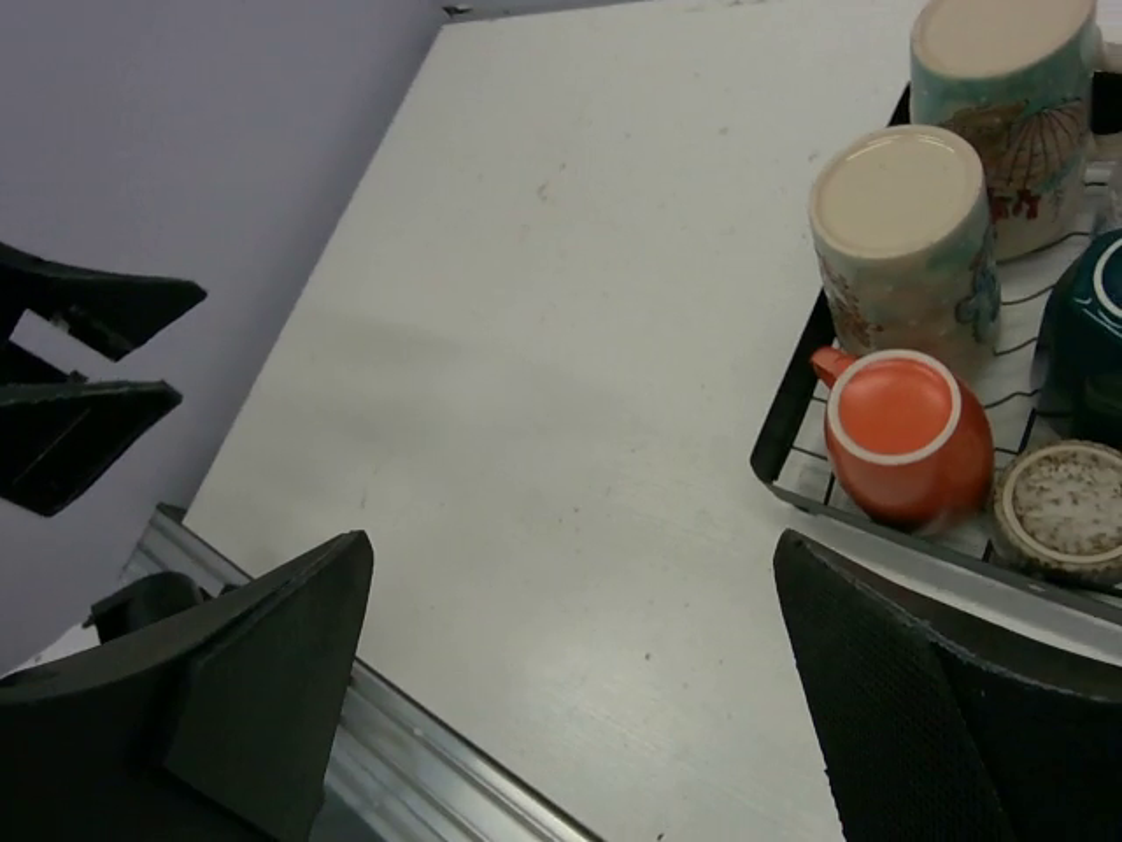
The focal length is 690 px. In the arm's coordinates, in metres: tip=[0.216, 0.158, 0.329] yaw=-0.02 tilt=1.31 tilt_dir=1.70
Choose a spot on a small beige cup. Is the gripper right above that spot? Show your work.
Small beige cup: pixel (1065, 509)
Where the gripper would land: (842, 642)
Error right in the image ≈ 0.119 m
Error up in the image ≈ 0.048 m
Image right, in the arm's axes = (cos(yaw), sin(yaw)) = (cos(-0.02), sin(-0.02)) = (1.000, -0.020)
Image up, in the arm's axes = (-sin(yaw), cos(yaw)) = (0.020, 1.000)
Move = error right · image right + error up · image up = 0.119 · (1.000, -0.020) + 0.048 · (0.020, 1.000) = (0.120, 0.046) m
Goal = tip + move = (0.216, 0.158) + (0.120, 0.046) = (0.336, 0.204) m
Length of the move = √(0.120² + 0.046²) = 0.129 m
Lined up (within 0.02 m)? 0.129 ≥ 0.02, so no
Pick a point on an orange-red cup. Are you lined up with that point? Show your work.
Orange-red cup: pixel (903, 437)
Where the gripper would land: (842, 642)
Error right in the image ≈ 0.060 m
Error up in the image ≈ 0.074 m
Image right, in the arm's axes = (cos(yaw), sin(yaw)) = (cos(-0.02), sin(-0.02)) = (1.000, -0.020)
Image up, in the arm's axes = (-sin(yaw), cos(yaw)) = (0.020, 1.000)
Move = error right · image right + error up · image up = 0.060 · (1.000, -0.020) + 0.074 · (0.020, 1.000) = (0.061, 0.073) m
Goal = tip + move = (0.216, 0.158) + (0.061, 0.073) = (0.277, 0.231) m
Length of the move = √(0.061² + 0.073²) = 0.095 m
Lined up (within 0.02 m)? 0.095 ≥ 0.02, so no
